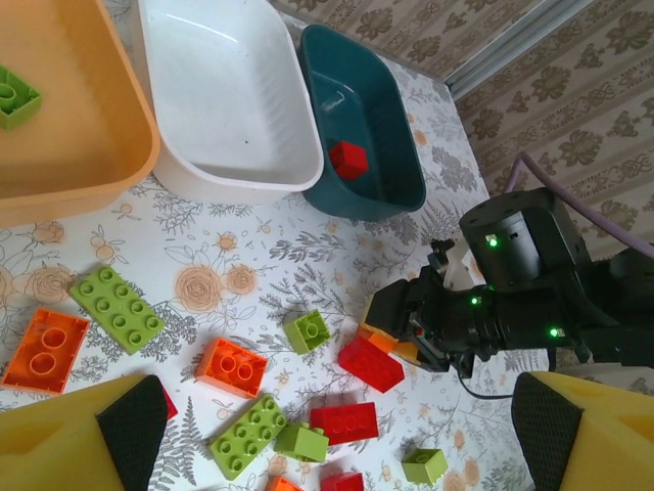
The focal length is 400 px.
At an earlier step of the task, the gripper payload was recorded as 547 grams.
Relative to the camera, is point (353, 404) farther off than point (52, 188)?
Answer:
Yes
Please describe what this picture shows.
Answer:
The picture shows red, orange and green toy building bricks scattered on a floral-patterned surface near orange, white and dark teal containers, with a black robotic device at the right and yellow and black gripper fingers at the bottom corners.
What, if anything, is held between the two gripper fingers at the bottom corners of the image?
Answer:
Nothing is held between them.
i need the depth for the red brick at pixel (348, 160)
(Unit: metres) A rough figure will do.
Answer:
0.48 meters
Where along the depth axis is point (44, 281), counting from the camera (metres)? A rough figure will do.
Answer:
0.27 meters
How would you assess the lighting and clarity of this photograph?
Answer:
The scene is adequately lit and the main objects are reasonably clear, although the image is slightly soft.
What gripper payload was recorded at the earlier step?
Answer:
The recorded gripper payload was 547 grams.
